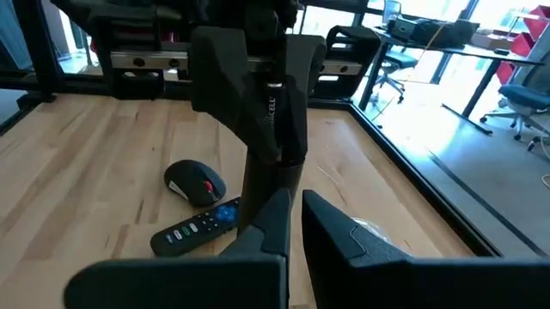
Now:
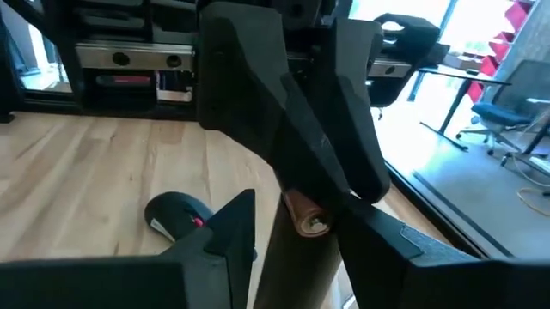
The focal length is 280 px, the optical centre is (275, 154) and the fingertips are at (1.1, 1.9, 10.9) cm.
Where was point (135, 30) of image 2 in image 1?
[149, 42]
